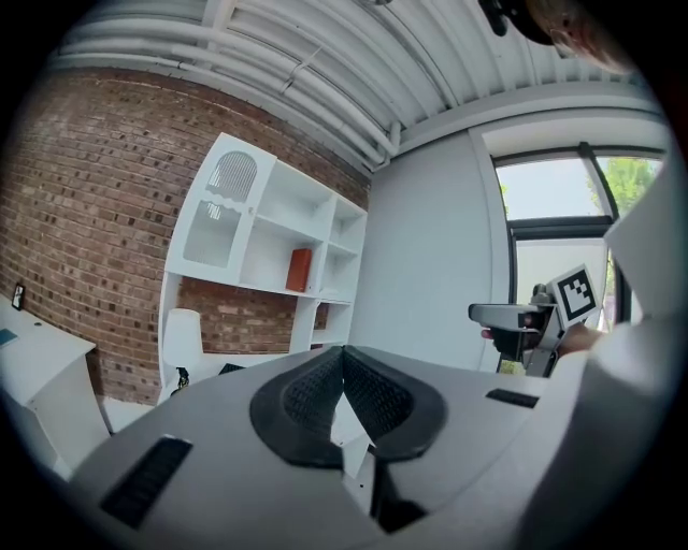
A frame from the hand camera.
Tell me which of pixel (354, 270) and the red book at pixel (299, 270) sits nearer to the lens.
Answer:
red book at pixel (299, 270)
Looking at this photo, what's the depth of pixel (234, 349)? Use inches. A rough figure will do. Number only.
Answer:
32
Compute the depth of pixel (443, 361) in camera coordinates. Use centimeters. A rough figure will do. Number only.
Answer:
82
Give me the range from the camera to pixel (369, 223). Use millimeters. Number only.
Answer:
1531
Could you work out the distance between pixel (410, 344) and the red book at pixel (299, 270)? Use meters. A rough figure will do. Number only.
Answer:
0.87
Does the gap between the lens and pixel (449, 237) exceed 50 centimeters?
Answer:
yes
